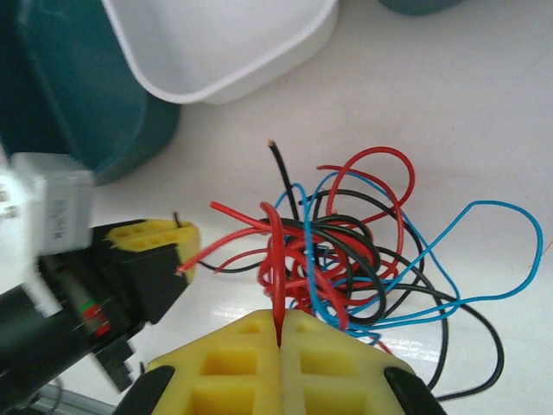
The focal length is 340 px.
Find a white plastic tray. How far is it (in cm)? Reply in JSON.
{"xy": [193, 51], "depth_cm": 29.9}
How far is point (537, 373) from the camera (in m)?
0.24
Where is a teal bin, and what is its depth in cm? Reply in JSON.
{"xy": [73, 99], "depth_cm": 35.2}
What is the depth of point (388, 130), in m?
0.26
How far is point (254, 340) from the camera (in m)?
0.07
